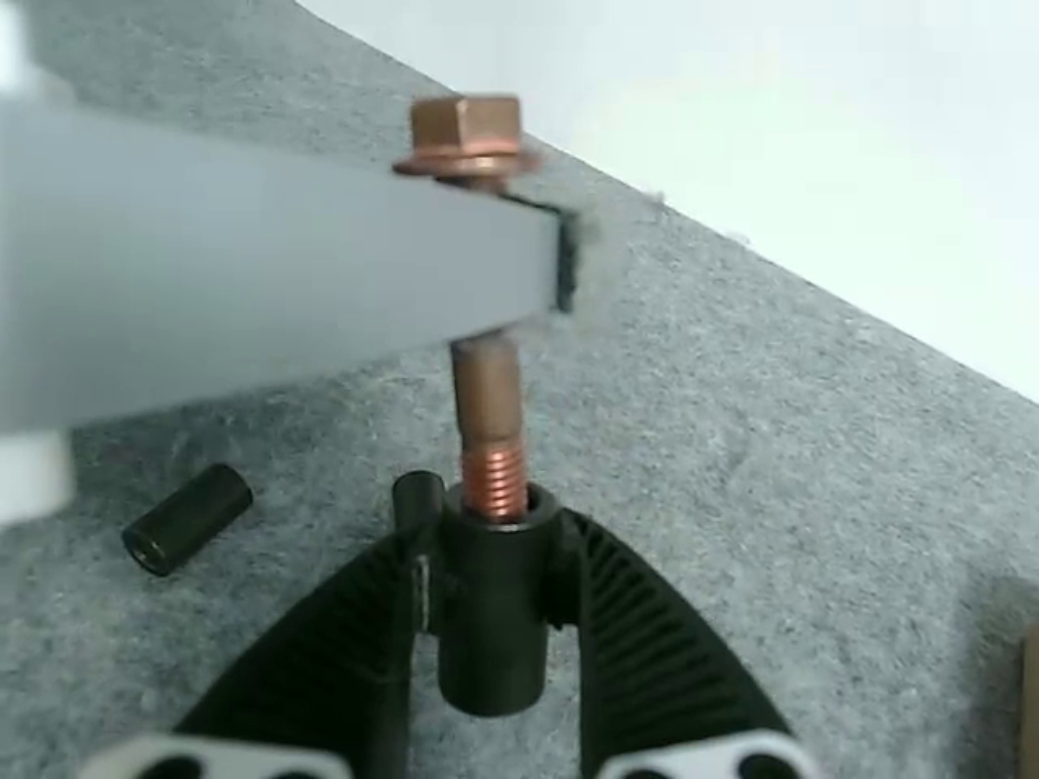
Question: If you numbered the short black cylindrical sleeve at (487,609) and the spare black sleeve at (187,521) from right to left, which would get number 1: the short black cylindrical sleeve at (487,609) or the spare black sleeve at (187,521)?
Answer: The short black cylindrical sleeve

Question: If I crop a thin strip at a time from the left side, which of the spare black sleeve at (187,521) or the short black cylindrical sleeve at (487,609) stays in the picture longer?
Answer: The short black cylindrical sleeve

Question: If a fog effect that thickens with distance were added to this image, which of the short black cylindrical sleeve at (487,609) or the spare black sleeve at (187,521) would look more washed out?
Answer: The spare black sleeve

